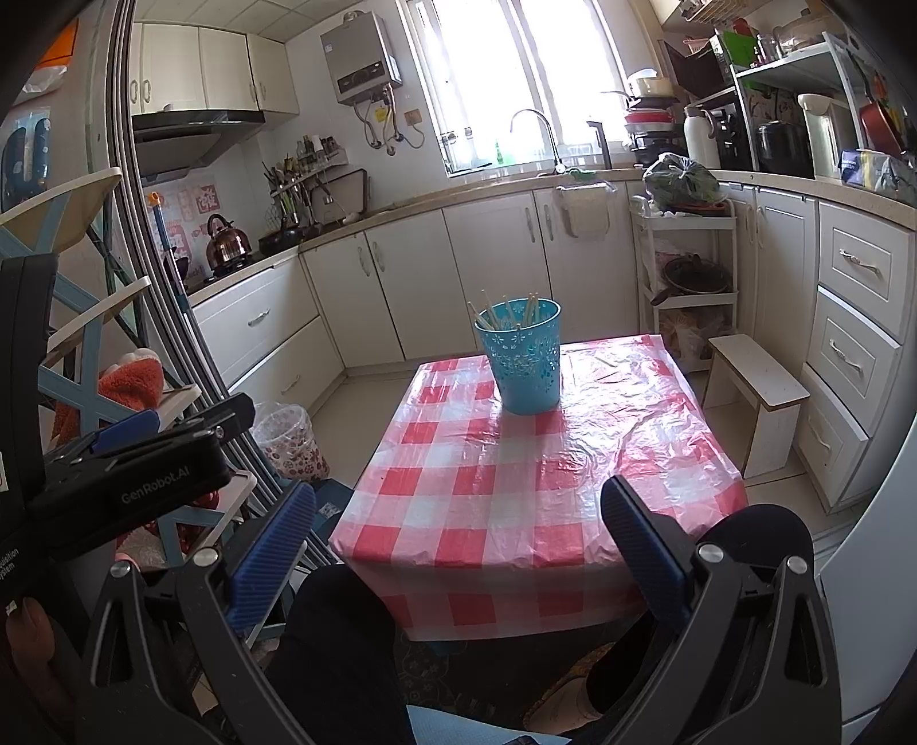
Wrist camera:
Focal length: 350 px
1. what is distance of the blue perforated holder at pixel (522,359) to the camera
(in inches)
19.9 in
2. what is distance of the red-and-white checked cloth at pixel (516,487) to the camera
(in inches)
17.3 in
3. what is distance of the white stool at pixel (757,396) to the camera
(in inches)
25.6 in
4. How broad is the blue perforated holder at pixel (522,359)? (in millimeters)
113 mm
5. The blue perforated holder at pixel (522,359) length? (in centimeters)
19.8 cm
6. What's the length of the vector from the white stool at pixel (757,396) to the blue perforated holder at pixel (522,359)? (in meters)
0.678 m
